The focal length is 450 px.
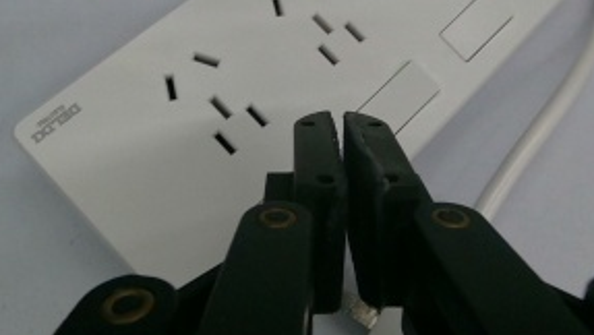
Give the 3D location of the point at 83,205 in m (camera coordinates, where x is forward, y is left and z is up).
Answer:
(0.124, 0.058, -0.010)

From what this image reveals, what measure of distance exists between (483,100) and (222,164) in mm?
110

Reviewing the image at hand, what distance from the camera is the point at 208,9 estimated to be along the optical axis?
5.56 inches

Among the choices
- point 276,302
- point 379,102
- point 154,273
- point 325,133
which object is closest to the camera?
point 276,302

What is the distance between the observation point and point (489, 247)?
67 millimetres

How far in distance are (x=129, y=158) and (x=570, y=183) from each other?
0.540 ft

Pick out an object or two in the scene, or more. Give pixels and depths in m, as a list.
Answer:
- blank rectangular panel (398, 94): 0.146 m

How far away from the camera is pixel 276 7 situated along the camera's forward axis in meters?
0.15

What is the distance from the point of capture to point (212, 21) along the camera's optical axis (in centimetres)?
14.0

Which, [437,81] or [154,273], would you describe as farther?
[437,81]

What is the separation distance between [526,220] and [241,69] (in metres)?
0.12

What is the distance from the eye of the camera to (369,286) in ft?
0.28

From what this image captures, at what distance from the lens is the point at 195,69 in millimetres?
137

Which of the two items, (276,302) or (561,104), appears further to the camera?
(561,104)

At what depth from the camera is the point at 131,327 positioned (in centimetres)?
5.6

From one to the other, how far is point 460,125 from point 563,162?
46mm

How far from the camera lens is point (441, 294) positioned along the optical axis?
64 millimetres

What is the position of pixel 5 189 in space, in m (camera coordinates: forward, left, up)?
(0.145, 0.093, -0.007)
